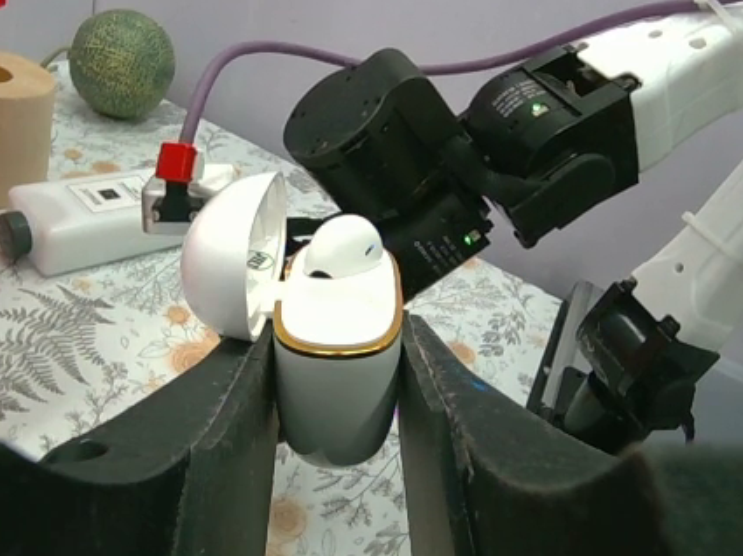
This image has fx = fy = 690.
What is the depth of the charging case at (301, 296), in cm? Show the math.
Actual size ≈ 5.0 cm
Opposite edges: (223, 189), (391, 420)
Size in the image = √((391 - 223)² + (420 - 189)²) = 286 px
Distance = focal length · actual size / size in the image = 690 · 5.0 / 286 = 12.1 cm
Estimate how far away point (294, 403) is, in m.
0.117
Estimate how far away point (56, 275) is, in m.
0.547
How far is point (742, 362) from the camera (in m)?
0.775
